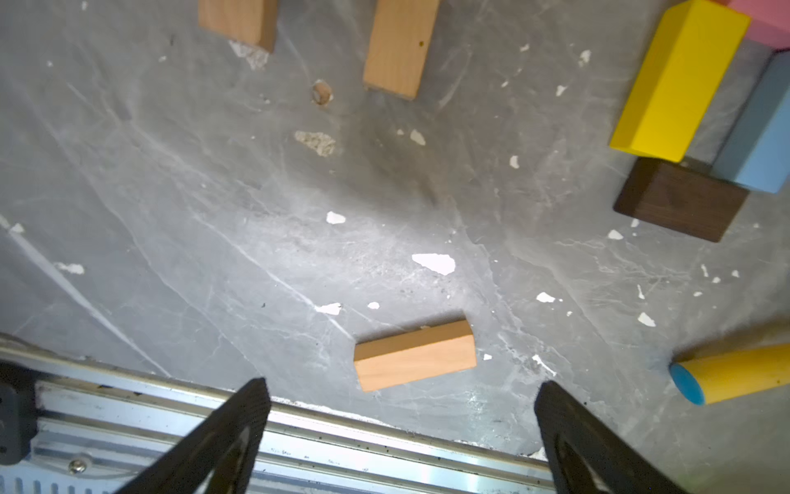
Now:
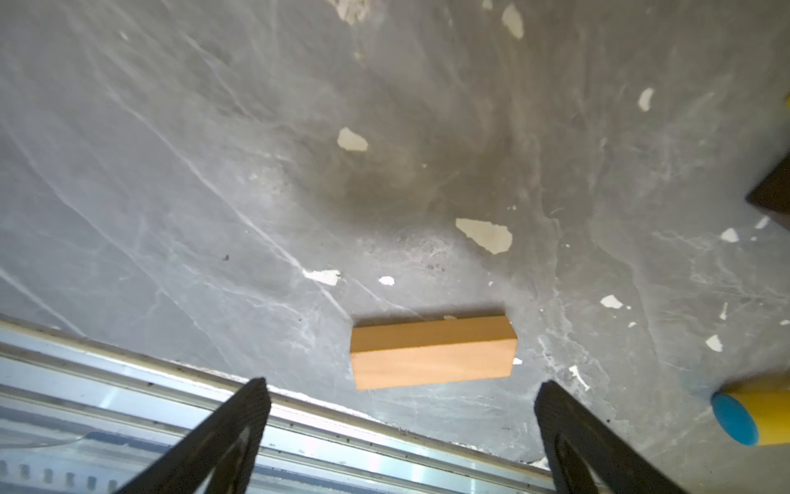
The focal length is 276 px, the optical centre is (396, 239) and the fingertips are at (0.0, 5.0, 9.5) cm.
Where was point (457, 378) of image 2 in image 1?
[437, 372]
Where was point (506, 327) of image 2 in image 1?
[466, 328]
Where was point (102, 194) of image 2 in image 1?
[187, 275]
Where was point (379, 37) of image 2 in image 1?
[342, 160]
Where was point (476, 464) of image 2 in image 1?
[481, 461]
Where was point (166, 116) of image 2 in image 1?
[225, 223]
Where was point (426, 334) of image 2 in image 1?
[407, 340]
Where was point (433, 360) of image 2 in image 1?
[415, 360]
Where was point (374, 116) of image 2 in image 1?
[346, 202]
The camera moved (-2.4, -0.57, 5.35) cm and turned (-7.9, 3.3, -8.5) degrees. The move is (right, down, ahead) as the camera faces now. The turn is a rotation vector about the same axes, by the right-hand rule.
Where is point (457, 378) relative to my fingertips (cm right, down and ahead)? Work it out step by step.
In image 1: (437, 372)
Lens distortion: small
Corrected for the turn = (437, 372) rotated by (7.9, -3.3, 8.5) degrees = (403, 330)
Parallax in x = 403 - 457 = -54 px
Pixels from centre = 403 - 396 = 7 px
Depth = (focal length × move right - pixels from centre × move ahead) / parallax = (276 × (-2.4) - 7 × 5.35) / (-54) = (-662.4 - 37.45) / (-54) = -699.85 / (-54) = 13.0 cm
Right of the camera ≈ 2.8 cm
Down from the camera ≈ 6.1 cm
From the fingertips = (right, down, depth) - fingertips = (2.8, 6.1, 13.0) - (0.0, 5.0, 9.5) = (2.8, 1.1, 3.5) cm
Between the fingers? no
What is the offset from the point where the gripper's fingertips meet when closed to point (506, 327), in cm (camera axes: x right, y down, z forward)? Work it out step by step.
In image 1: (466, 328)
Lens distortion: small
Corrected for the turn = (466, 328) rotated by (7.9, -3.3, 8.5) degrees = (437, 295)
Parallax in x = 437 - 506 = -69 px
Pixels from centre = 437 - 396 = 41 px
Depth = (focal length × move right - pixels from centre × move ahead) / parallax = (276 × (-2.4) - 41 × 5.35) / (-69) = (-662.4 - 219.35) / (-69) = -881.75 / (-69) = 12.8 cm
Right of the camera ≈ 5.1 cm
Down from the camera ≈ 3.8 cm
From the fingertips = (right, down, depth) - fingertips = (5.1, 3.8, 12.8) - (0.0, 5.0, 9.5) = (5.1, -1.2, 3.3) cm
Between the fingers? no
